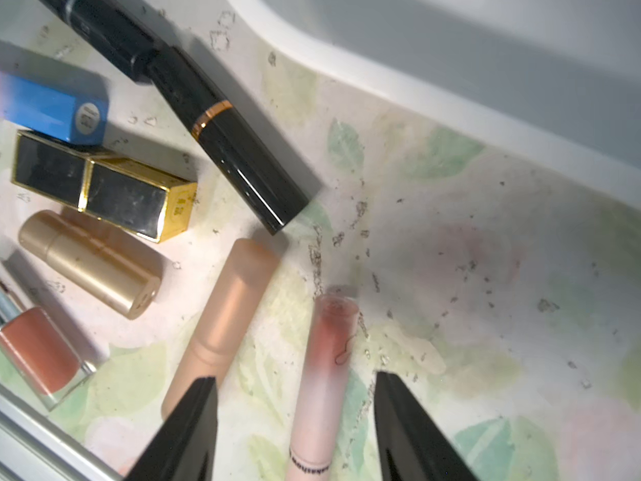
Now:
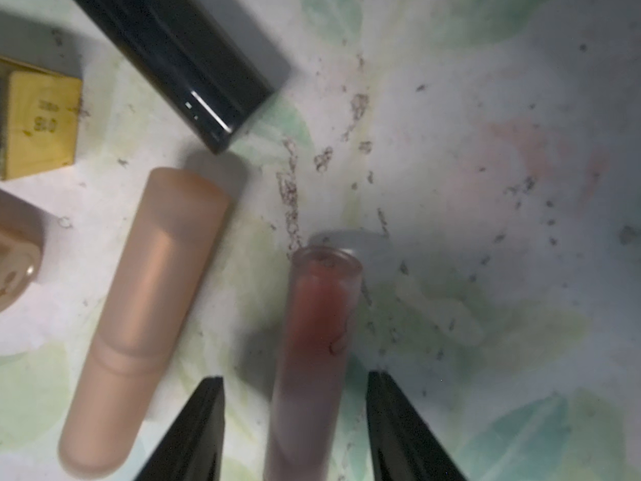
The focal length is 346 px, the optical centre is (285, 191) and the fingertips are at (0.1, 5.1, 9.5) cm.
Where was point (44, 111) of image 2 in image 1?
[179, 203]
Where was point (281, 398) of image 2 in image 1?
[303, 396]
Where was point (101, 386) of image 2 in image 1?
[196, 370]
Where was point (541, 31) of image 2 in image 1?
[475, 171]
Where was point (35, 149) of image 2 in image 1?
[172, 224]
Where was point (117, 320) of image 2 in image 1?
[208, 329]
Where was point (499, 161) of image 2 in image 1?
[452, 249]
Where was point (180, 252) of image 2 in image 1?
[247, 290]
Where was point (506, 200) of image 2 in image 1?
[457, 275]
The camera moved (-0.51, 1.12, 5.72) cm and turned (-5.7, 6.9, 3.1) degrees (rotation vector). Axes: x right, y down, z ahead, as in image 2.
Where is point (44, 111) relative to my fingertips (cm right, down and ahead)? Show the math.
Same point in image 1: (179, 203)
Lens distortion: small
Corrected for the turn = (179, 203) rotated by (5.7, -6.9, -3.1) degrees = (131, 175)
Parallax in x = 131 - 44 = 87 px
Pixels from centre = 131 - 285 = -154 px
Depth = (focal length * move right - pixels from centre * move ahead) / parallax = (346 * (-0.51) - (-154) * 5.72) / 87 = (-176.46 - (-880.88)) / 87 = 704.42 / 87 = 8.1 cm
Right of the camera = (x - centre x) * depth / focal length = (44 - 285) * 8.1 / 346 = -5.6 cm
Down from the camera = (y - centre y) * depth / focal length = (111 - 191) * 8.1 / 346 = -1.9 cm
Offset = (right, down, depth) - fingertips = (-5.6, -1.9, 8.1) - (0.1, 5.1, 9.5) = (-5.7, -7.0, -1.4) cm
Would closing now pinch that exact spot? no
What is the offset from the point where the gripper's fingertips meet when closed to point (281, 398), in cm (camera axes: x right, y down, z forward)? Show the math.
Same point in image 1: (303, 396)
Lens distortion: small, but non-square pixels can throw off triangulation
Depth: about 8.8 cm
Right of the camera: about -0.1 cm
Down from the camera: about 4.9 cm
Offset = (right, down, depth) - fingertips = (-0.1, 4.9, 8.8) - (0.1, 5.1, 9.5) = (-0.2, -0.2, -0.7) cm
Would closing now pinch that exact spot? yes
